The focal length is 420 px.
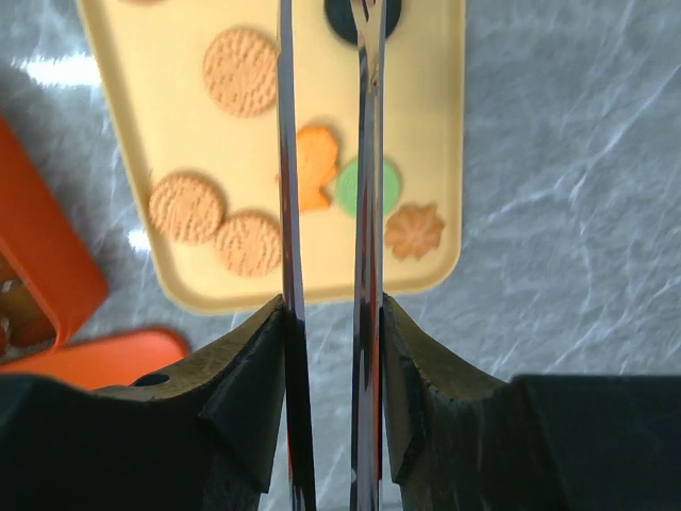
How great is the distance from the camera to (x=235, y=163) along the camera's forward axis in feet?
0.929

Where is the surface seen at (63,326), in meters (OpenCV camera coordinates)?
(-0.182, 0.046, 0.263)

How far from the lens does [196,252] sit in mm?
306

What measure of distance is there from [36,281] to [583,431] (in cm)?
30.5

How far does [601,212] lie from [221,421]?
1.096 ft

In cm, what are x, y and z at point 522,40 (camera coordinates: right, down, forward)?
(11.3, -13.7, 26.7)

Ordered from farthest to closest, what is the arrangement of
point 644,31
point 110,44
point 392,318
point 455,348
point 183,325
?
1. point 455,348
2. point 183,325
3. point 644,31
4. point 110,44
5. point 392,318

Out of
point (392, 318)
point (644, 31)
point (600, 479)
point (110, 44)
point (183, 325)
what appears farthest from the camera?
point (183, 325)

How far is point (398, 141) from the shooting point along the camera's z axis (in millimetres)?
284

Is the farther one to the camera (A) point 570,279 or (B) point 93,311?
(A) point 570,279

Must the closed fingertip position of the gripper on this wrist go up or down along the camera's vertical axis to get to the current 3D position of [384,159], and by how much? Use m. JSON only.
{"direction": "up", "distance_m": 0.083}

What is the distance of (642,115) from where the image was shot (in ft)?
0.956

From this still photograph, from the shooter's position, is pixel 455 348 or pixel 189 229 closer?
pixel 189 229

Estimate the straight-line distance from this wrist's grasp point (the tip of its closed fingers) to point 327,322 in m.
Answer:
0.195

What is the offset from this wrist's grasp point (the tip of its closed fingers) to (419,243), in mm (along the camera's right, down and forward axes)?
(57, -26, 154)

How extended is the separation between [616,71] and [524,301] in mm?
179

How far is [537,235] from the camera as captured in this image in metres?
0.323

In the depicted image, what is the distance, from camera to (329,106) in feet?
0.894

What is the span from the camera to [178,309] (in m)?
0.327

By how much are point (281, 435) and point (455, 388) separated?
0.358 metres

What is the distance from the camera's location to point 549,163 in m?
0.301

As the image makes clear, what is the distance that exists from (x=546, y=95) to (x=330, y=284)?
0.203 meters

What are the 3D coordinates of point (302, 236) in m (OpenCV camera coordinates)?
(-0.033, -0.012, 0.306)

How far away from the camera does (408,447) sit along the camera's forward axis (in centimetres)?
7.3

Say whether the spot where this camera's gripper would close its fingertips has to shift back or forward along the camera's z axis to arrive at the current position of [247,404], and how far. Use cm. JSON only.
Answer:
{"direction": "back", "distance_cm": 6.1}

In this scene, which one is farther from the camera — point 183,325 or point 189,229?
point 183,325

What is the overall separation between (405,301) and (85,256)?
0.796 feet
